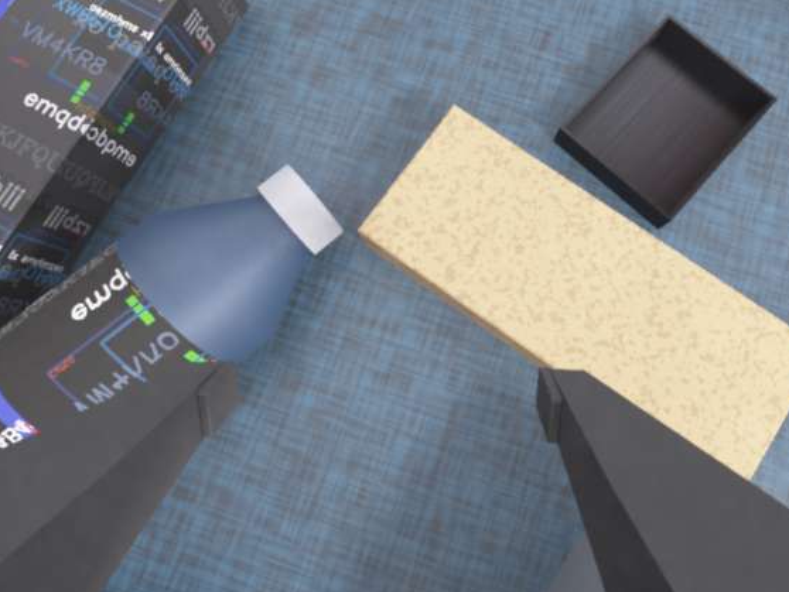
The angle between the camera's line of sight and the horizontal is 80°.
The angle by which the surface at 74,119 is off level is 0°.
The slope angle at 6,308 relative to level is 90°.
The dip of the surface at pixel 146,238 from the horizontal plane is 29°.
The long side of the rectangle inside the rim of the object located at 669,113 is 68 mm.
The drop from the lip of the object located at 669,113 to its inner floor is 11 mm.
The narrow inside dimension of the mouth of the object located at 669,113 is 54 mm.
